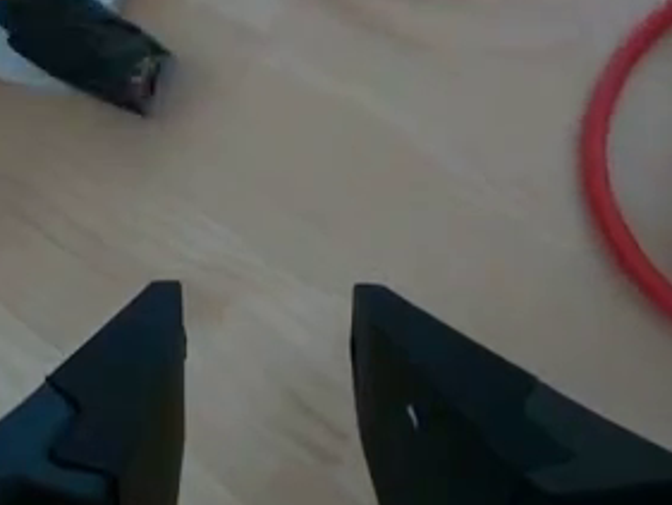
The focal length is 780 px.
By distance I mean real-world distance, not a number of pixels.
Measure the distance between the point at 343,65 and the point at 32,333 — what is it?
91mm

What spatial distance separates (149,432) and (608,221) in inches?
4.32

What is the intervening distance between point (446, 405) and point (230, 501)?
0.300 feet

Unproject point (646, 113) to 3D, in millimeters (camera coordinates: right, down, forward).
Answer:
(60, -28, 165)

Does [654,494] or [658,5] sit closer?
[654,494]

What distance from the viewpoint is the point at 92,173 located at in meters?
0.173

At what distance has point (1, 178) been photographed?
0.175 m

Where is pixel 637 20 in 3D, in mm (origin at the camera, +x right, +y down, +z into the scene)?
(60, -48, 169)

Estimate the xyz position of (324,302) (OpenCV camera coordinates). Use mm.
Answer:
(-3, 10, 161)

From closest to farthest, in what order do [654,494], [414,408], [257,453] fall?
[654,494]
[414,408]
[257,453]

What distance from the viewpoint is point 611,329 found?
0.511ft

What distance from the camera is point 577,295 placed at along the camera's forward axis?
157 millimetres

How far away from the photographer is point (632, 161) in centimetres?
16.3

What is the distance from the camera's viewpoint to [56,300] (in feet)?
0.545

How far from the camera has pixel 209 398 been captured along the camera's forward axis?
0.159m

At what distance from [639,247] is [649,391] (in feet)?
0.083

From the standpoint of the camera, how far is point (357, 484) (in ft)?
0.502

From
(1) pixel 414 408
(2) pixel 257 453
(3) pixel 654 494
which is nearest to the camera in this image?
(3) pixel 654 494

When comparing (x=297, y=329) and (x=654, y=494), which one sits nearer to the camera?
(x=654, y=494)

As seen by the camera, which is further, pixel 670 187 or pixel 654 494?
pixel 670 187

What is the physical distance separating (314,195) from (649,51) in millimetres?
73

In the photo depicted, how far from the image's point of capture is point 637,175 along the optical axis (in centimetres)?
16.2

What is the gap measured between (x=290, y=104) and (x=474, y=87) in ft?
0.128
